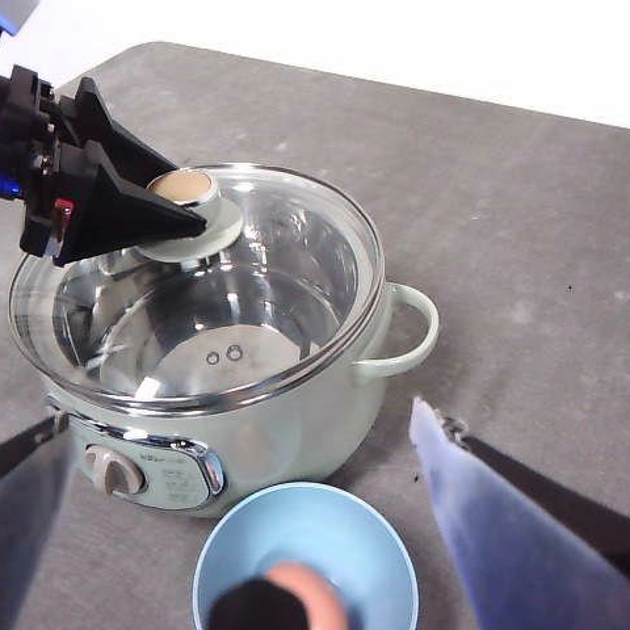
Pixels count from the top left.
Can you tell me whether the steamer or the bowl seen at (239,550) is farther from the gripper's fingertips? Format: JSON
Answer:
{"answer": "bowl"}
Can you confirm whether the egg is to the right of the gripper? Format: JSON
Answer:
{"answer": true}
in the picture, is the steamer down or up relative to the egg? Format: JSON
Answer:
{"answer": "up"}
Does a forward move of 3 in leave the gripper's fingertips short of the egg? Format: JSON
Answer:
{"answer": true}
